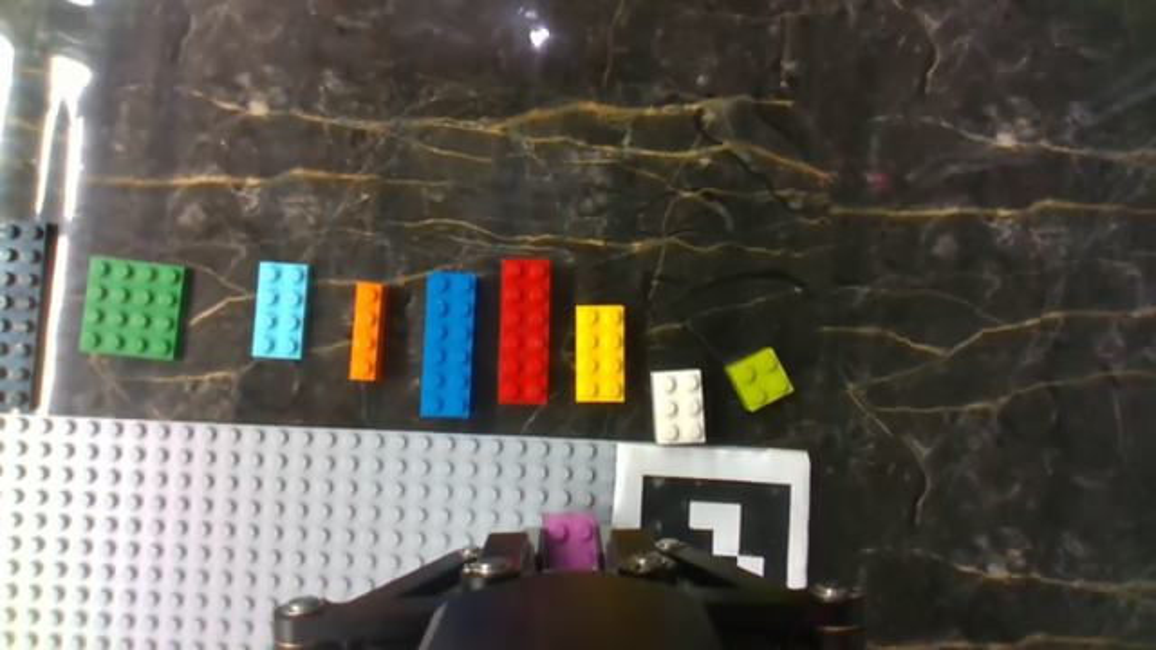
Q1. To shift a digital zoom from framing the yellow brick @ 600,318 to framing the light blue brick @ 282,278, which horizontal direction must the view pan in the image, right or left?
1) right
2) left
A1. 2

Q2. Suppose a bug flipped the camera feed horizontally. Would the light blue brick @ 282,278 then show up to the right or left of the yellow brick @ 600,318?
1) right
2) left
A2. 1

